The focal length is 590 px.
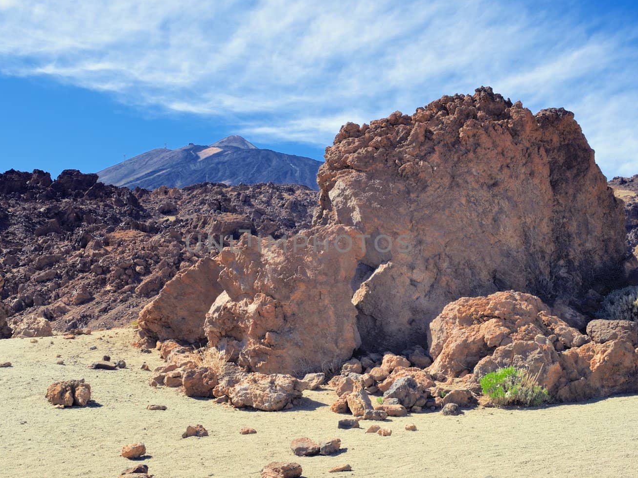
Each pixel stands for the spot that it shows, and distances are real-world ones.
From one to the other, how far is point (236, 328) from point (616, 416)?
485 cm

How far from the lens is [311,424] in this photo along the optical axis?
5.51 meters

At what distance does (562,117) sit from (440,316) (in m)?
5.43

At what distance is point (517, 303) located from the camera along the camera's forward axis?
23.9 feet

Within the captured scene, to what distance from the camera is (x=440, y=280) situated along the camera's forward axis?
8980mm

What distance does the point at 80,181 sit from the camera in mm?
36781

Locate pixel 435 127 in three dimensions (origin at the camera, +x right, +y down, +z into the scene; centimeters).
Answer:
(199, -192, 1017)

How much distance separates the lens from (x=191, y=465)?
4243 mm

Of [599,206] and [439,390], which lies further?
[599,206]

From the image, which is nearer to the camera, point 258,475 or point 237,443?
point 258,475

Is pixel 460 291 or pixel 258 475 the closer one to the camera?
pixel 258 475

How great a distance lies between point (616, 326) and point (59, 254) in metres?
21.9

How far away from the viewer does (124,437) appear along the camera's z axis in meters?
4.93

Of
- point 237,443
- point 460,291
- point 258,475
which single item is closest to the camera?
point 258,475

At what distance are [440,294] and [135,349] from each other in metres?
5.11

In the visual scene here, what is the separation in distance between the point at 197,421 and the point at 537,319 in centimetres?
423

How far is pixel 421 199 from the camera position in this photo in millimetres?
9548

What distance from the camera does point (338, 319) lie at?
311 inches

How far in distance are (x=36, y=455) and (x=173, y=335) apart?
5.52 metres

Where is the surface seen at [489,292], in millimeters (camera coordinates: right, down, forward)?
(2626, 829, 9165)

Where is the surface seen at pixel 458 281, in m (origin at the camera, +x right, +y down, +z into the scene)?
(2.13, 0.66, 9.07)

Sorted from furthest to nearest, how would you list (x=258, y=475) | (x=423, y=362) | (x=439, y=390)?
(x=423, y=362), (x=439, y=390), (x=258, y=475)

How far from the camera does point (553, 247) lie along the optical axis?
34.0ft
